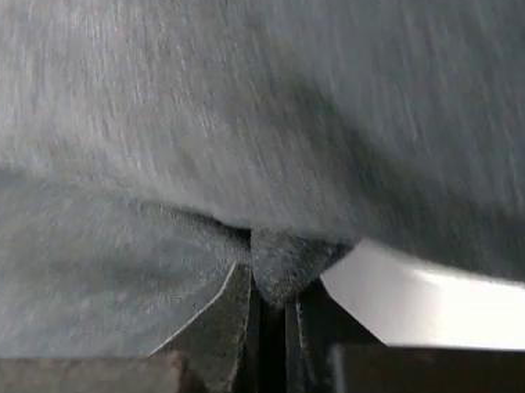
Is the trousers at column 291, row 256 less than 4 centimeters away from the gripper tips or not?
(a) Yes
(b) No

a

